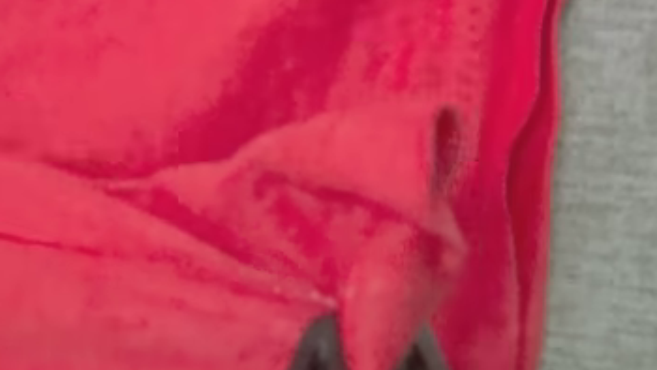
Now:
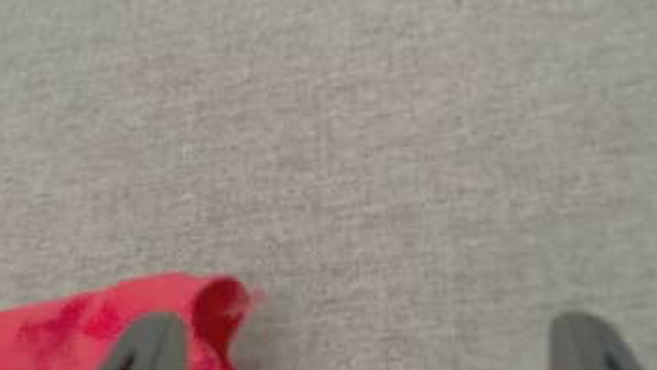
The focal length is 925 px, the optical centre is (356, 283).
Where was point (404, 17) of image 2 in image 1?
out of view
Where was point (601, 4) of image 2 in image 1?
out of view
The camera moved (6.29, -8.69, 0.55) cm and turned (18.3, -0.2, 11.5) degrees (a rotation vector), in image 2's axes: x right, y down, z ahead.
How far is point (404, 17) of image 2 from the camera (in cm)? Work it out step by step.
Match in image 1: out of view, so can't triangulate
Estimated depth ~ 21.8 cm
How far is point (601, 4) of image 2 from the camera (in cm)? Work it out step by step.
Match in image 1: out of view, so can't triangulate
Estimated depth ~ 20.3 cm
